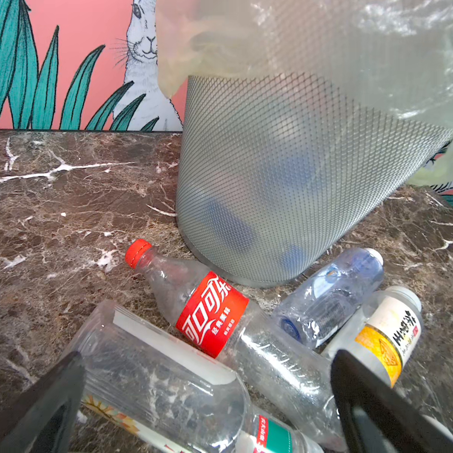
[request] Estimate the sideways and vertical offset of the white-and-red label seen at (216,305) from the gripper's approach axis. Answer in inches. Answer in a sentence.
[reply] To line the gripper up with the white-and-red label seen at (216,305) in its own frame, it should move 0.5 in to the right and 3.0 in down.
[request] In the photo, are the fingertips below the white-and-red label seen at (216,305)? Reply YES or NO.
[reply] YES.
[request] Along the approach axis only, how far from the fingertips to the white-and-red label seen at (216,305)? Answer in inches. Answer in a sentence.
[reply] In the gripper's forward direction, the gap from the tips to the white-and-red label seen at (216,305) measures 4.2 in.
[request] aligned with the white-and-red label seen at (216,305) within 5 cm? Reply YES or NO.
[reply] NO
